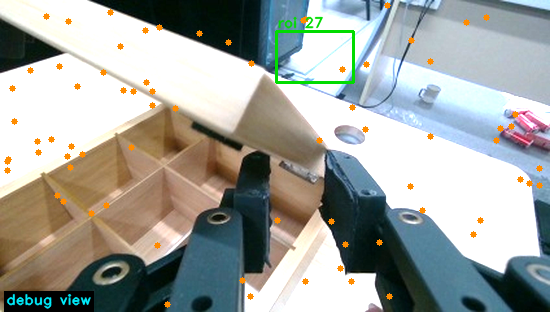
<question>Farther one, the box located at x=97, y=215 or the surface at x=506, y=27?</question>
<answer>surface at x=506, y=27</answer>
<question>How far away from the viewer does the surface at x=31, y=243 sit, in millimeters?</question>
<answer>256</answer>
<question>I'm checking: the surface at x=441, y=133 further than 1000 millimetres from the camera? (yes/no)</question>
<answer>Yes.</answer>
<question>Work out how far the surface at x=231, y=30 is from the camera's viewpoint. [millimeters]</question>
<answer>1449</answer>
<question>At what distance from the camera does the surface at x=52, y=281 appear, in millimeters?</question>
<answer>209</answer>
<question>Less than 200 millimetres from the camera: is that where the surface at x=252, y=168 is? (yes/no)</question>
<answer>Yes.</answer>
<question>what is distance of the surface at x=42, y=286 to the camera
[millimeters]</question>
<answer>204</answer>
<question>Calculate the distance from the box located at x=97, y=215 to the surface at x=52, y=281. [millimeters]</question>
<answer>56</answer>
